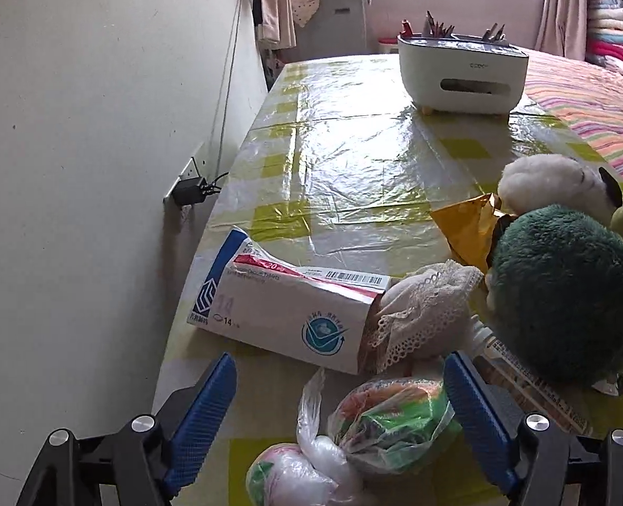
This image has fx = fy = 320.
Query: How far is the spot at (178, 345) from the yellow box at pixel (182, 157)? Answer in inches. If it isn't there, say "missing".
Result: missing
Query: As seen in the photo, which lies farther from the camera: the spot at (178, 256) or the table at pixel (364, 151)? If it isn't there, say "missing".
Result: The spot at (178, 256)
